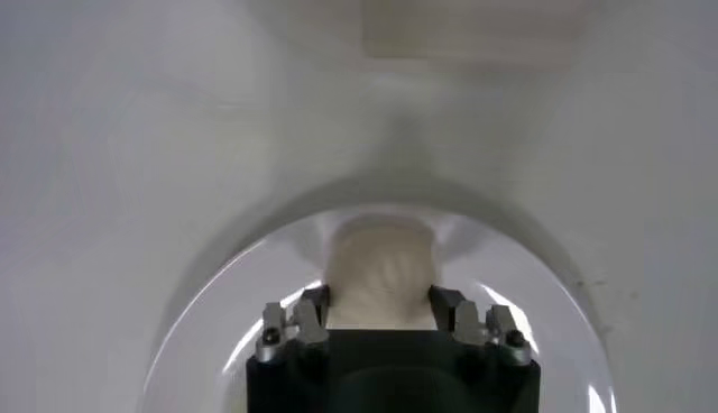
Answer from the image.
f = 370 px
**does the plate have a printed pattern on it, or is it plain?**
it looks plain and glossy, with bright reflections near the rim.

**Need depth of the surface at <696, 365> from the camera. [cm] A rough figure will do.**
About 28 cm.

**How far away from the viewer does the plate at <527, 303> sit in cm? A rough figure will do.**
About 26 cm.

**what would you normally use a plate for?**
it's normally used for holding or serving food.

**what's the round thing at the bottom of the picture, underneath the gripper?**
a white plate

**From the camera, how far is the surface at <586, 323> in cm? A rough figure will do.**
About 26 cm.

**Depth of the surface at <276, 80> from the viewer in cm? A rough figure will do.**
About 25 cm.

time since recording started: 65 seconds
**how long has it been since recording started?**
it's been 65 seconds since recording started.

